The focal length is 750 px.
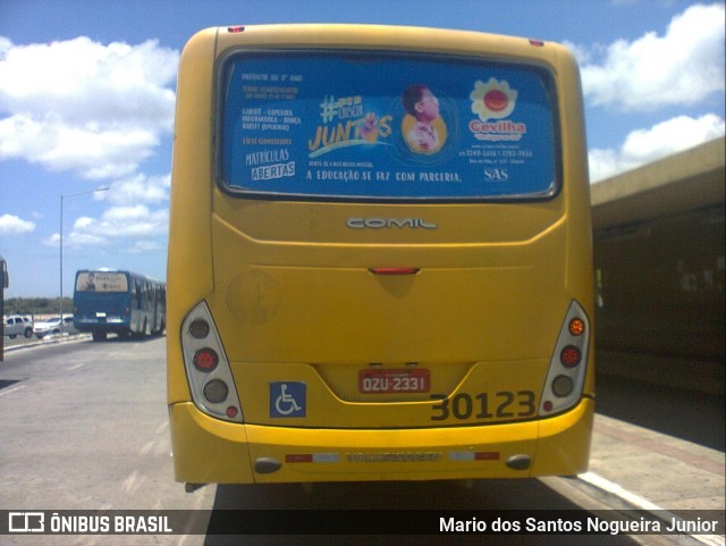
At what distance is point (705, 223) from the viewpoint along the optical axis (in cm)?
1438

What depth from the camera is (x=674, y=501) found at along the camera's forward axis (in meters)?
6.46

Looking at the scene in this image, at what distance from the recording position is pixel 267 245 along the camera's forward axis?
14.3 ft

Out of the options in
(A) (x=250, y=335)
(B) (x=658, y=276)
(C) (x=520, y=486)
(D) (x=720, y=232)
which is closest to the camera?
(A) (x=250, y=335)

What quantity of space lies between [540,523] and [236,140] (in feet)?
12.2

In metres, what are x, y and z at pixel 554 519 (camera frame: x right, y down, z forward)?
(1.52, 1.96, 5.95)

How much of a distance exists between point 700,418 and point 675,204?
449cm

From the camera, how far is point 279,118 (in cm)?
453

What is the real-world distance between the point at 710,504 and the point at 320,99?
480 cm

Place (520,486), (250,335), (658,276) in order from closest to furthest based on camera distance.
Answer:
1. (250,335)
2. (520,486)
3. (658,276)

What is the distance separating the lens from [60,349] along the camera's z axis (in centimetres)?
2030

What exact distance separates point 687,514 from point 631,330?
12.1 m

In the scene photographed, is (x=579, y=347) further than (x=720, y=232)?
No

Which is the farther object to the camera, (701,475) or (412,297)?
(701,475)

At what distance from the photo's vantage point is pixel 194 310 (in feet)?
14.3

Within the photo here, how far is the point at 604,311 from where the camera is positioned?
19.2m

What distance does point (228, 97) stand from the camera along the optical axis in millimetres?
4512

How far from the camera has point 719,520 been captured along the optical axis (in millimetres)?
6070

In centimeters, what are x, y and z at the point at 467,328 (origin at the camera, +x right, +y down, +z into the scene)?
(64, 34, 453)

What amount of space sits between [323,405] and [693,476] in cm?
466

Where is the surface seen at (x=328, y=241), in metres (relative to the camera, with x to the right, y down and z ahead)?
(-0.20, -0.19, 4.40)

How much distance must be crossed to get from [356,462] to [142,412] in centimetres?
730

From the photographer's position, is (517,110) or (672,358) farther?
(672,358)
